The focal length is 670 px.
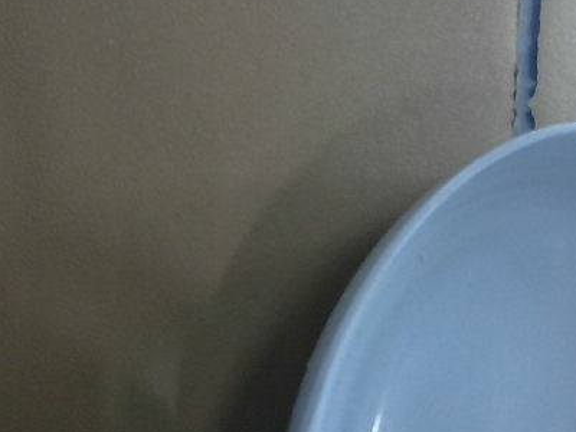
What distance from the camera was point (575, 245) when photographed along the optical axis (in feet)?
0.715

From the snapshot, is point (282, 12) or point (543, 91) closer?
point (282, 12)

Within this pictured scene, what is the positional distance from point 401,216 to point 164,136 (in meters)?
0.073

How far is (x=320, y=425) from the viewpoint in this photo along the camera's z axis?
6.61 inches

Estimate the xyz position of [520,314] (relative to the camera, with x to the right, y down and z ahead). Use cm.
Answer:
(7.1, 3.0, 21.0)

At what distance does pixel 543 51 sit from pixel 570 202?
0.049 meters

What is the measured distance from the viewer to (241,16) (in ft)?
0.536

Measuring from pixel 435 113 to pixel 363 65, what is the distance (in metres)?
0.028

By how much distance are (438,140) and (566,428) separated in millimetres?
105

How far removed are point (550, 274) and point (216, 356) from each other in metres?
0.112

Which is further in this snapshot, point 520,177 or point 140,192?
point 520,177

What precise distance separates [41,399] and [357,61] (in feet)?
0.375

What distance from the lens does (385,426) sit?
18.7 centimetres

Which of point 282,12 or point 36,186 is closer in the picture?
point 36,186

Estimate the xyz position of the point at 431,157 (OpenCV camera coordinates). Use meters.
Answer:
(0.042, -0.017, 0.195)

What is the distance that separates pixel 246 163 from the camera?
0.167m

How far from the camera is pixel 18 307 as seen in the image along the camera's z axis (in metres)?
0.144

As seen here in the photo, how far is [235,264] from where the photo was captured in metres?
0.168

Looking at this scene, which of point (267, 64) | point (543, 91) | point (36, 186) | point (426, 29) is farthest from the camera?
point (543, 91)

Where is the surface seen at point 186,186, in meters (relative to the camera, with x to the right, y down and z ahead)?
(-0.024, -0.007, 0.160)

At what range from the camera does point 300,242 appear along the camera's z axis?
0.176 m

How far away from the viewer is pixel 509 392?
210mm

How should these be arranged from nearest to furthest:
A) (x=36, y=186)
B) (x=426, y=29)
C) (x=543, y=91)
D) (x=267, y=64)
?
(x=36, y=186) < (x=267, y=64) < (x=426, y=29) < (x=543, y=91)
